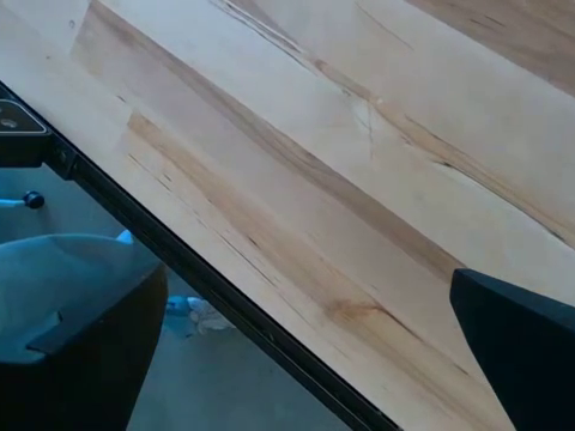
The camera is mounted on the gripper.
Prompt: Less than 260mm between the lens and the spot at <556, 145>?
Response: Yes.

Prompt: Which is the more distant of the spot at <201, 103> and the spot at <474, 287>?
Response: spot at <201, 103>

Prompt: Could you check if the spot at <514, 55> is closer to the camera than 300mm?
Response: Yes.

Prompt: How far back from the lens is the spot at <53, 138>? Use millimetres.
Response: 272

Prompt: Can you tell how far the spot at <313, 234> is from the camera? Use millimetres.
Response: 223

Prompt: Checking: how far is the spot at <132, 87> from my camera right now? Use millimetres.
Response: 255

